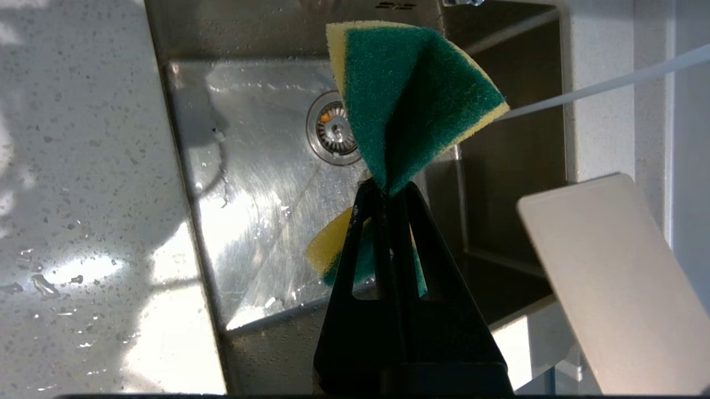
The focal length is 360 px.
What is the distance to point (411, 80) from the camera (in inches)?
4.46

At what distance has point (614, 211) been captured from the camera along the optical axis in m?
0.48

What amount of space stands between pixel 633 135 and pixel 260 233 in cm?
58.8

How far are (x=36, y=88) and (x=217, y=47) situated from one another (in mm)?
225

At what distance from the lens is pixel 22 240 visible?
0.22 metres

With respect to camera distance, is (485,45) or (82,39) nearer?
(82,39)

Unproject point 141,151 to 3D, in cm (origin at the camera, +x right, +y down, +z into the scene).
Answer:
(-15.0, -3.7, 25.1)

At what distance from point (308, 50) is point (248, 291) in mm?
334

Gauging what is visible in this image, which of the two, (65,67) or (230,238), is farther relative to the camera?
(230,238)

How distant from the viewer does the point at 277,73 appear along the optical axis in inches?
19.33

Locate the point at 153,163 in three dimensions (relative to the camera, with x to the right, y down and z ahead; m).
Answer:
(-0.143, -0.029, 0.256)

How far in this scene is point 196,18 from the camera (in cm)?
33.9

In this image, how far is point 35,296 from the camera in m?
0.23

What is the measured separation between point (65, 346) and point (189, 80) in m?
0.32

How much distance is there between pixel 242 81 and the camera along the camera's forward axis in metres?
0.47

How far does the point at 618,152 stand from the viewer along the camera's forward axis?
1.769 ft
